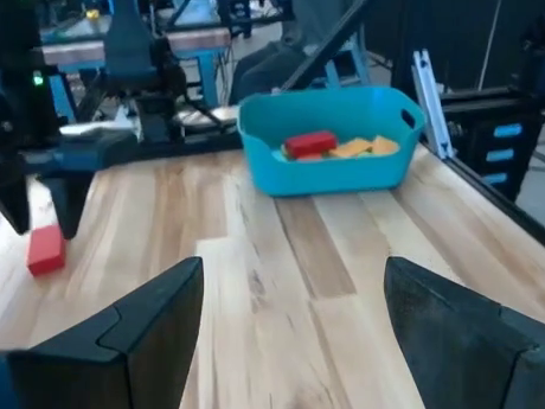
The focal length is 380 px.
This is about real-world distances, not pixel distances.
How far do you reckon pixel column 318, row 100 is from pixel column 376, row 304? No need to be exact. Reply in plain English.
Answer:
Straight-line distance, pixel column 318, row 100 to pixel column 376, row 304: 0.30m.
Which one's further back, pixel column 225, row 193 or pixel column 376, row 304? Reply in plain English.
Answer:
Comparing how far pixel column 225, row 193 and pixel column 376, row 304 are from the camera, the farther is pixel column 225, row 193.
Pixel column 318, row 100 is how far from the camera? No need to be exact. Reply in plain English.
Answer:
The depth of pixel column 318, row 100 is 0.51m.
